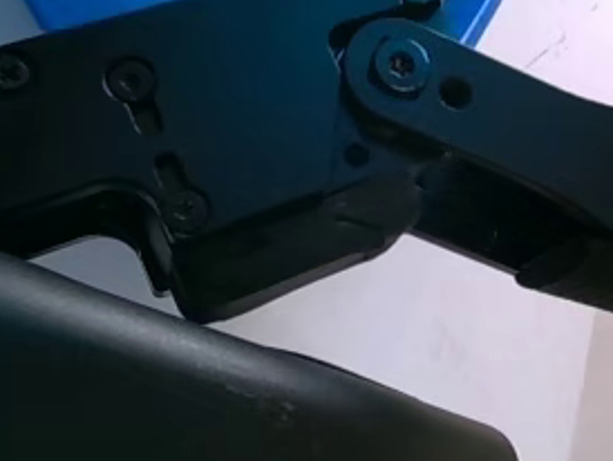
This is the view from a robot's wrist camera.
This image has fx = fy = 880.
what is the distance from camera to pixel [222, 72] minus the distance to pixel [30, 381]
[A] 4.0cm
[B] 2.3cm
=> B
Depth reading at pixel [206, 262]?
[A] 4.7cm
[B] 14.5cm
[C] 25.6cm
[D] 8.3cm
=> D
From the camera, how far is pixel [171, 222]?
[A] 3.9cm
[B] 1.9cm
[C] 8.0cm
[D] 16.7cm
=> C
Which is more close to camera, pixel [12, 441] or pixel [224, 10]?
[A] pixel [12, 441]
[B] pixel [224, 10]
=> A
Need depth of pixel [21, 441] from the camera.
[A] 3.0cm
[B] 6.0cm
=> B
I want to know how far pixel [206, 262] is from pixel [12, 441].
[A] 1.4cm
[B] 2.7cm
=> B
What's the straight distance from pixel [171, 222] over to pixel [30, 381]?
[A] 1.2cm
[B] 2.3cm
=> B
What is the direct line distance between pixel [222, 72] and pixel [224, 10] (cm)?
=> 0.6cm
